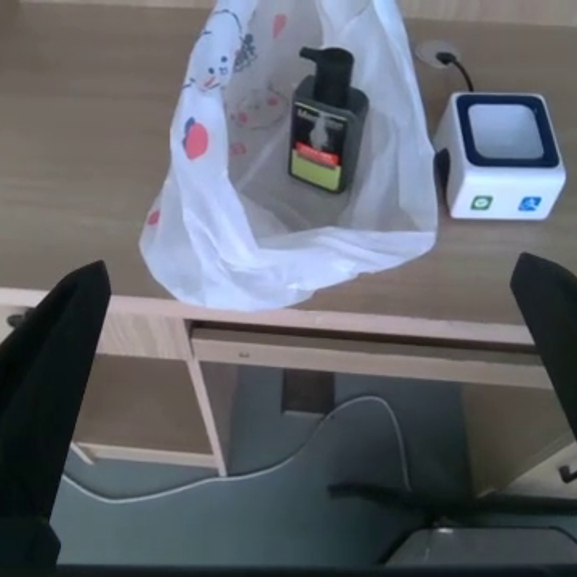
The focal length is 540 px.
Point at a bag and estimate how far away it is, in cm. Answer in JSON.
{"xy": [254, 239], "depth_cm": 36.0}
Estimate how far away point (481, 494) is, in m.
1.02
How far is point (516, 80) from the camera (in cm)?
64.7
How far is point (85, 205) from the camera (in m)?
0.53
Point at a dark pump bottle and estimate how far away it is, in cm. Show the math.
Position in the image: (329, 103)
Edges: (317, 186), (339, 48)
Size in the image = √((339 − 317)² + (186 − 48)²) = 140 px
Actual size ≈ 13.0 cm
Distance = focal length × actual size / size in the image = 540 × 13.0 / 140 = 50.1 cm
